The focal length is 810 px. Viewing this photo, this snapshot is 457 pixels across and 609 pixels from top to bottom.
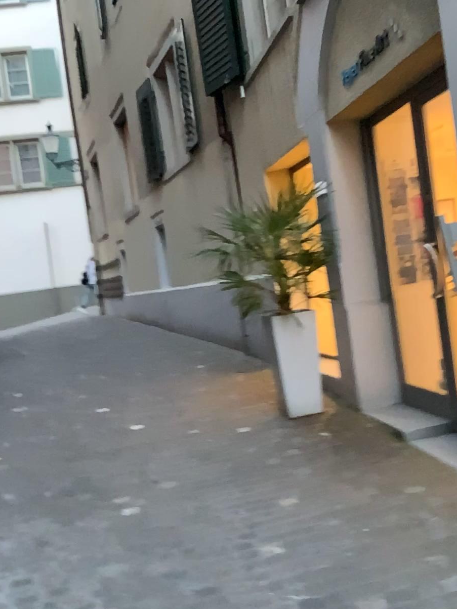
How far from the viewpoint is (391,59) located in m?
3.96

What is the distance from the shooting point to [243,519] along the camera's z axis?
367 centimetres

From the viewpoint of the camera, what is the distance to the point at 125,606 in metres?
2.94

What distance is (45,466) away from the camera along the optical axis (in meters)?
5.05

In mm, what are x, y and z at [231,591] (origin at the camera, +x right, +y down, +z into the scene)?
(13, 1032, 2946)

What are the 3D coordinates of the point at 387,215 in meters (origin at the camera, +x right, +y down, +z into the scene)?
(0.96, -0.54, 4.83)

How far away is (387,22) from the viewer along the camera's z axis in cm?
406

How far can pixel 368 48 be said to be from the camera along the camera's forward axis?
4.34 meters

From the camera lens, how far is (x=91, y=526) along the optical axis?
384cm

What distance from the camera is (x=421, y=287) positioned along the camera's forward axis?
469cm

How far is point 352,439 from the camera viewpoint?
4.75 metres
